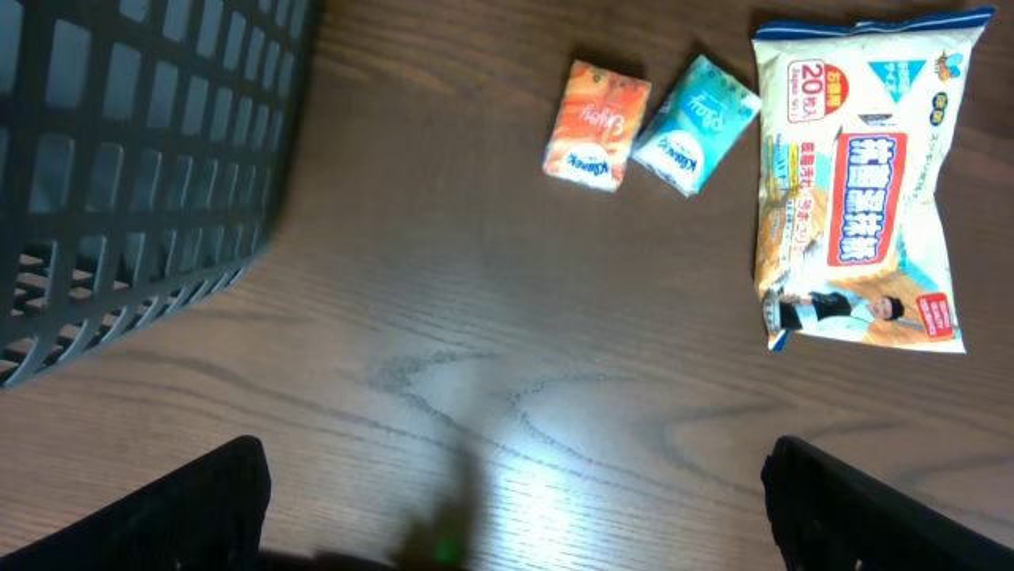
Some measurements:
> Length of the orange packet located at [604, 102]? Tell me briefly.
The real-world length of the orange packet located at [604, 102] comes to approximately 7.2 cm.
